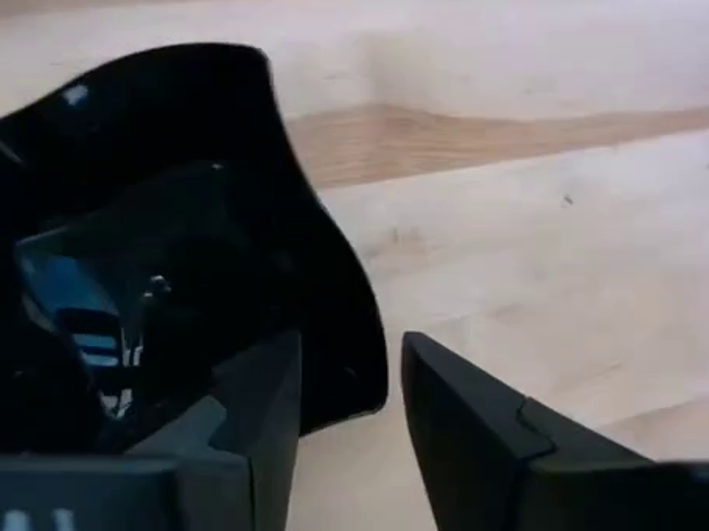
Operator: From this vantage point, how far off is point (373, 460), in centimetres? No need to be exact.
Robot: It's 14 cm away.
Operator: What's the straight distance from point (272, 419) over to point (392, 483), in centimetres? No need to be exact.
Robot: My estimate is 9 cm.
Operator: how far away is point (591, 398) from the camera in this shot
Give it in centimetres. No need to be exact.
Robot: 16 cm or so.
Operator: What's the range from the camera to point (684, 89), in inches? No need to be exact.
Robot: 7 in.
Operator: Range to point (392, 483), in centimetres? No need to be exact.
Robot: It's about 14 cm away.
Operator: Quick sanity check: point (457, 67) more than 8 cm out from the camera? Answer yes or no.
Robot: Yes
